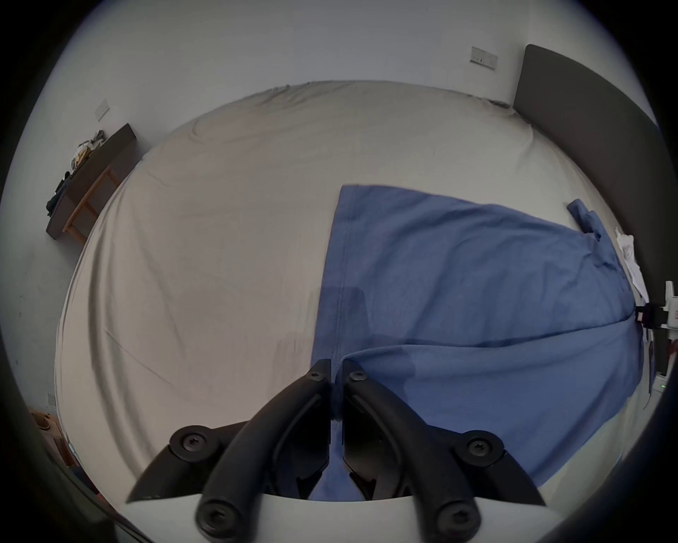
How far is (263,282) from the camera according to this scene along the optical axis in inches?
7.12

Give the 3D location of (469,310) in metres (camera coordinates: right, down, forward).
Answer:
(0.113, 0.033, 0.150)

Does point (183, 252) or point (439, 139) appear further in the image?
point (439, 139)

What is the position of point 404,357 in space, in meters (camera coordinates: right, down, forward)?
(0.049, 0.064, 0.138)

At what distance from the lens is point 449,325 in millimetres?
146

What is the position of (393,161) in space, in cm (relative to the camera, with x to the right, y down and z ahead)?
(8.0, -16.5, 26.1)

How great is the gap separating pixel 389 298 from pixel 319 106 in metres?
0.551

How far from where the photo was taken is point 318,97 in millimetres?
493

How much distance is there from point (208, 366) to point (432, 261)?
228mm

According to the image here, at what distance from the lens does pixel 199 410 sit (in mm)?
124

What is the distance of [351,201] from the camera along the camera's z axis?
220mm

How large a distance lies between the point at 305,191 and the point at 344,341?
186 mm

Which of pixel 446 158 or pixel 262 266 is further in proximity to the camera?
pixel 446 158

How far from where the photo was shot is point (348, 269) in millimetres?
177

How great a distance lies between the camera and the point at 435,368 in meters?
0.131

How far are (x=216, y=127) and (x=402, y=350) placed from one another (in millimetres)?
781

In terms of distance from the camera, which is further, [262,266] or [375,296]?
[262,266]

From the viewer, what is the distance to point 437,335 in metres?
0.143

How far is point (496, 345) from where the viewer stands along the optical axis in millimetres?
131

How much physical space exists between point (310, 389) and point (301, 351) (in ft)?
0.251

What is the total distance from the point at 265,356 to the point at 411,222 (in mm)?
186

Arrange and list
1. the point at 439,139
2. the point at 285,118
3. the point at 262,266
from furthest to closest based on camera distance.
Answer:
the point at 285,118 → the point at 439,139 → the point at 262,266

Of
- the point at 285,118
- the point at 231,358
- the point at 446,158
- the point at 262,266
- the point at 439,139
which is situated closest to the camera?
the point at 231,358
